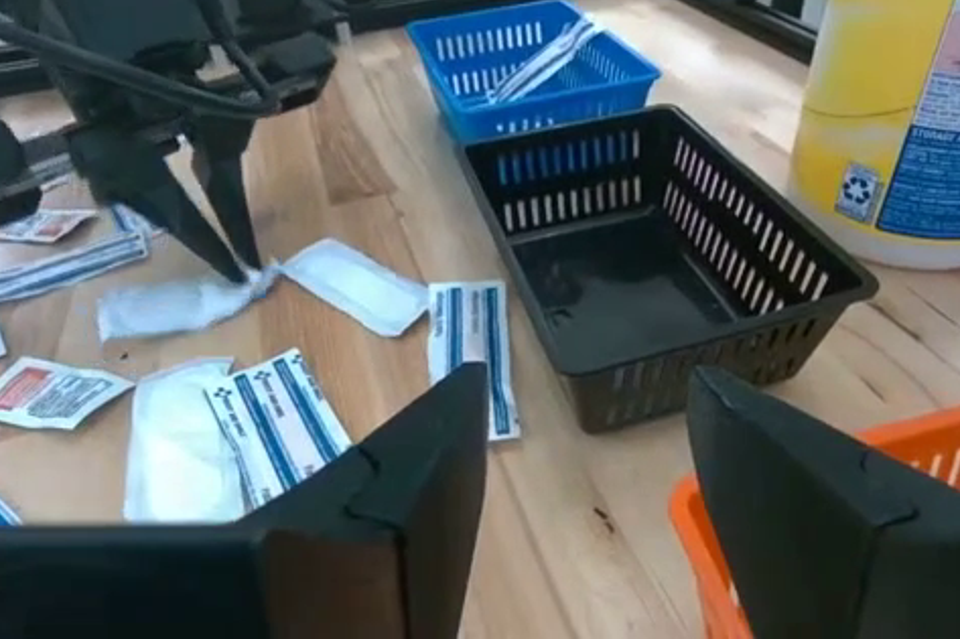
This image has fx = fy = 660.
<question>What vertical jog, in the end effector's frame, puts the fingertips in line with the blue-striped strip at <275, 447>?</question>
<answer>Move 8.6 centimetres down.</answer>
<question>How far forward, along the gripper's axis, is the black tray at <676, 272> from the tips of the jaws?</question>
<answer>Around 19.1 centimetres to go.</answer>
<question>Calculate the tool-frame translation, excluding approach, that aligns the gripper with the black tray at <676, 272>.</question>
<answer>Move 5.8 centimetres right and 4.9 centimetres down.</answer>
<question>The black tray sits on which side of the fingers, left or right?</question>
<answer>The answer is right.</answer>
